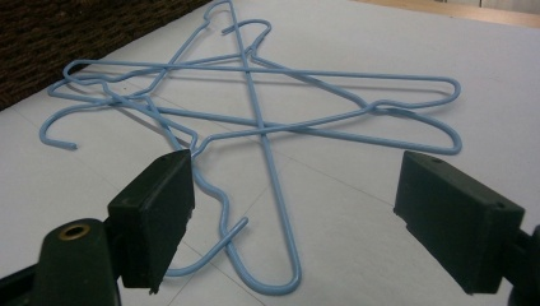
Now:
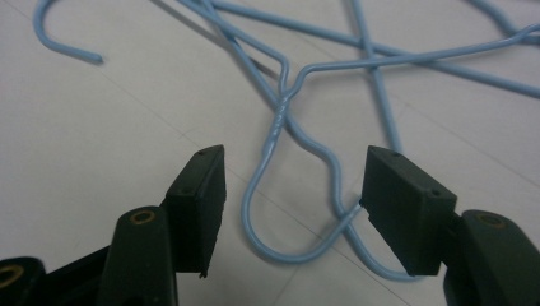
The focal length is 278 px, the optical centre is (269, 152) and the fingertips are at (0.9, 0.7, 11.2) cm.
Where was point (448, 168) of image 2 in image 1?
[321, 200]
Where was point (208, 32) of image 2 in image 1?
[153, 126]
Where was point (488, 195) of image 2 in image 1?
[355, 218]
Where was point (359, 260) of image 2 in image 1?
[238, 277]
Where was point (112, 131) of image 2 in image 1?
[67, 191]
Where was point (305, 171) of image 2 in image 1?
[204, 210]
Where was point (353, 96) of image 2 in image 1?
[249, 156]
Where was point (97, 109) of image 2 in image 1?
[62, 177]
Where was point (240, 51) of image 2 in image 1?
[170, 134]
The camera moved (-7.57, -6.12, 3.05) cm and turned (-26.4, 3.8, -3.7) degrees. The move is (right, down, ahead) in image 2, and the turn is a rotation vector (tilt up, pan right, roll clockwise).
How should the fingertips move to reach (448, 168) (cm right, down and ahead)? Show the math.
Same point in image 1: (321, 200)
Lens distortion: small
With the camera's turn undone = (321, 200) rotated by (26.4, -3.8, 3.7) degrees = (304, 72)
Shift in x = 304 - 448 = -144 px
Pixels from centre = 304 - 269 = 35 px
Depth = (focal length · move right - pixels from centre · move ahead) / shift = (278 · (-7.57) - 35 · 3.05) / (-144) = (-2104.46 - 106.75) / (-144) = -2211.21 / (-144) = 15.4 cm
Right of the camera ≈ 10.1 cm
Down from the camera ≈ 0.9 cm
Offset = (right, down, depth) - fingertips = (10.1, 0.9, 15.4) - (0.9, 0.7, 11.2) = (9.2, 0.2, 4.2) cm
Would the fingertips close on that exact spot? no
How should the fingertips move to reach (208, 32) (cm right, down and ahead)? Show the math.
Same point in image 1: (153, 126)
Lens distortion: small
With the camera's turn undone = (153, 126) rotated by (26.4, -3.8, 3.7) degrees = (114, -34)
Shift in x = 114 - 208 = -94 px
Pixels from centre = 114 - 269 = -155 px
Depth = (focal length · move right - pixels from centre · move ahead) / shift = (278 · (-7.57) - (-155) · 3.05) / (-94) = (-2104.46 - (-472.75)) / (-94) = -1631.71 / (-94) = 17.4 cm
Right of the camera = (x - centre x) · depth / focal length = (208 - 269) · 17.4 / 278 = -3.8 cm
Down from the camera = (y - centre y) · depth / focal length = (32 - 152) · 17.4 / 278 = -7.5 cm
Offset = (right, down, depth) - fingertips = (-3.8, -7.5, 17.4) - (0.9, 0.7, 11.2) = (-4.7, -8.2, 6.2) cm
Would the fingertips close on that exact spot? no
